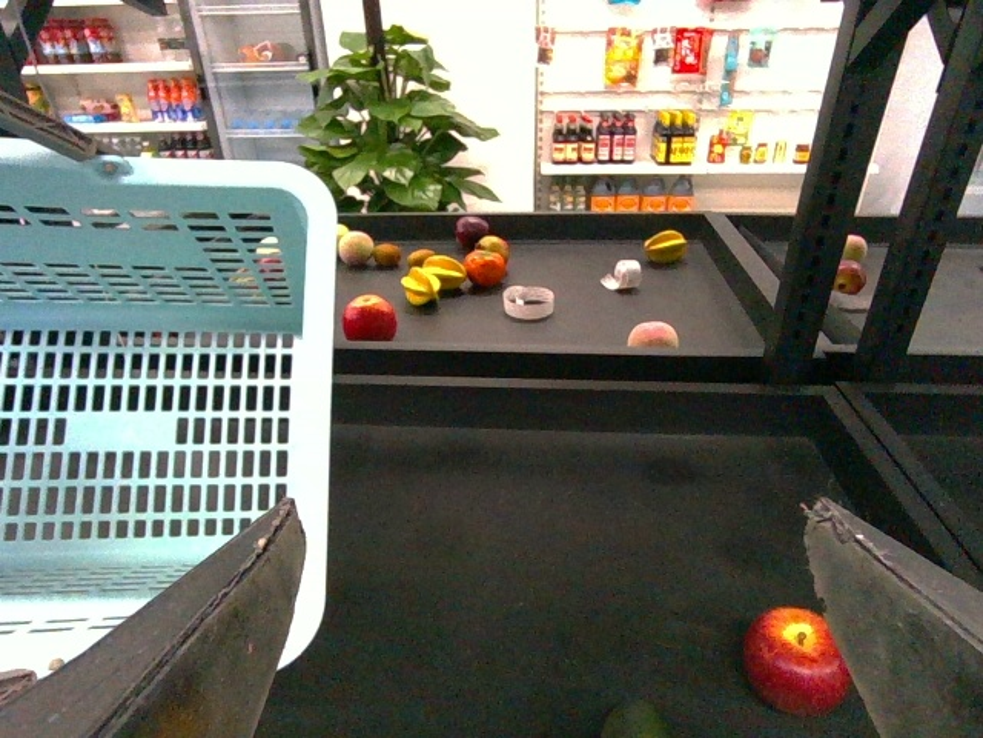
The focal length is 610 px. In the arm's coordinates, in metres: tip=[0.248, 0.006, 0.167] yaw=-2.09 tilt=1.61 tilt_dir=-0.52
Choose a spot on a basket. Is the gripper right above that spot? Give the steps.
Basket: at (169, 285)
Spot straight below the gripper: below the image
Offset right in the image ≈ -0.243 m
Offset up in the image ≈ 0.337 m
Image right, in the arm's axes = (cos(yaw), sin(yaw)) = (cos(-2.09), sin(-2.09)) = (-0.496, -0.868)
Image up, in the arm's axes = (-sin(yaw), cos(yaw)) = (0.868, -0.496)
Move = offset right * image right + offset up * image up = -0.243 * (-0.496, -0.868) + 0.337 * (0.868, -0.496) = (0.413, 0.044) m
Target = tip + move = (0.248, 0.006) + (0.413, 0.044) = (0.661, 0.050) m
Distance to move = sqrt(0.413^2 + 0.044^2) = 0.415 m
Lined up (within 0.02 m)? 0.415 >= 0.02, so no
